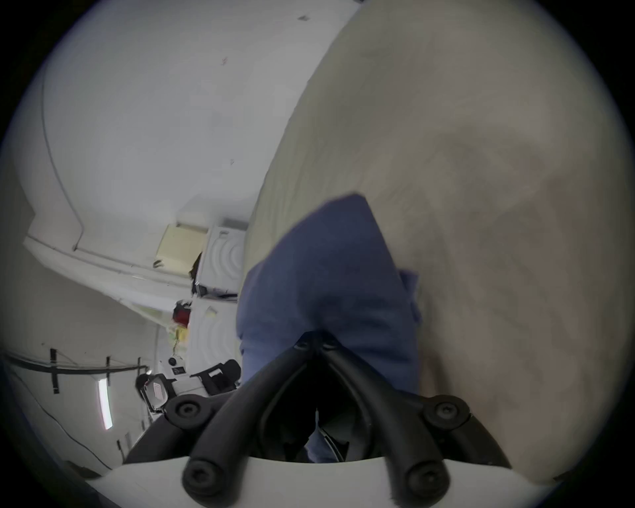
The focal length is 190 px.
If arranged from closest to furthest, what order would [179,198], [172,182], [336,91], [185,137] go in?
1. [336,91]
2. [185,137]
3. [172,182]
4. [179,198]

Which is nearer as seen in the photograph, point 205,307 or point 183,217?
point 205,307

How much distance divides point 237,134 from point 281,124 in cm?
27.5

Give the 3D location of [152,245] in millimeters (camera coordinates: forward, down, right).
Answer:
(1675, -99, -1968)

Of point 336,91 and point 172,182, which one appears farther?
point 172,182

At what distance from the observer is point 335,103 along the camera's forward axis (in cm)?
23.2

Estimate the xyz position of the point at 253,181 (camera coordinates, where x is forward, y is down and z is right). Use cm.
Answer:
(123.8, -52.6, -46.1)

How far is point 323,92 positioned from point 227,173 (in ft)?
3.568

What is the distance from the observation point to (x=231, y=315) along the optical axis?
1.217m

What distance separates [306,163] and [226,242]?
1.382m

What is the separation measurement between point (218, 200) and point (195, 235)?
559mm

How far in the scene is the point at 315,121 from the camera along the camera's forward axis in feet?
1.052

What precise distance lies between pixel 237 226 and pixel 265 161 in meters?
0.739

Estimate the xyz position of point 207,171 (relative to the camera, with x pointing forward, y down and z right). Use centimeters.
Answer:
(110.0, -58.2, -78.0)

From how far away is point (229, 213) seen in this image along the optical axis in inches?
58.39

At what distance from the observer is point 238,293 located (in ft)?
4.318

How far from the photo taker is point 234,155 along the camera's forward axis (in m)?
1.041

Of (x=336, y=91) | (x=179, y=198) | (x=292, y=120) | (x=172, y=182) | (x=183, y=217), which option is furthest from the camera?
(x=183, y=217)

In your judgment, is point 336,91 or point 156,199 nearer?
point 336,91

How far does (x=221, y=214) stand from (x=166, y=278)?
4.040 feet

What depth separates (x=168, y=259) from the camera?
137.1 centimetres

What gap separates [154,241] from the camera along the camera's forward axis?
5.306 feet

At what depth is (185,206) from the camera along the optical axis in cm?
132.6
